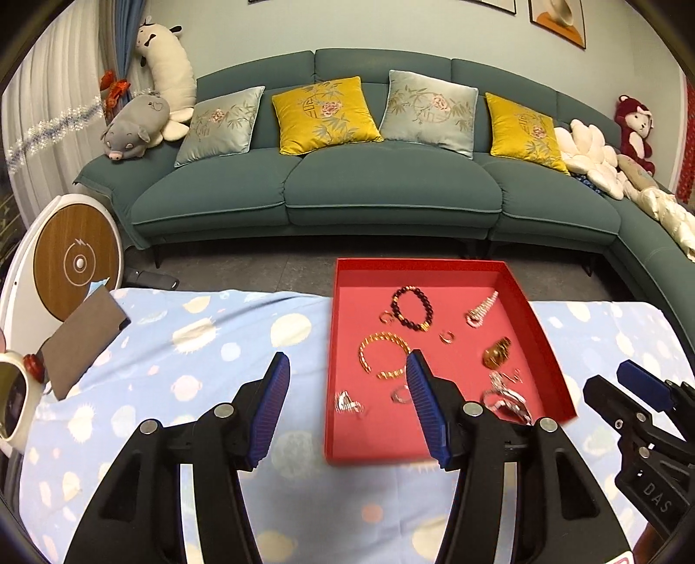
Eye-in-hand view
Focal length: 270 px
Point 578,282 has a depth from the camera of 93 cm.
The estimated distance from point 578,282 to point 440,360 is 119 cm.
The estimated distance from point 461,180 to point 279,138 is 81 cm.
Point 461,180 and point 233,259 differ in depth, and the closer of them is point 461,180.
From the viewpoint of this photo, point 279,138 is 105 cm away.
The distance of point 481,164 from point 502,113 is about 40 cm.
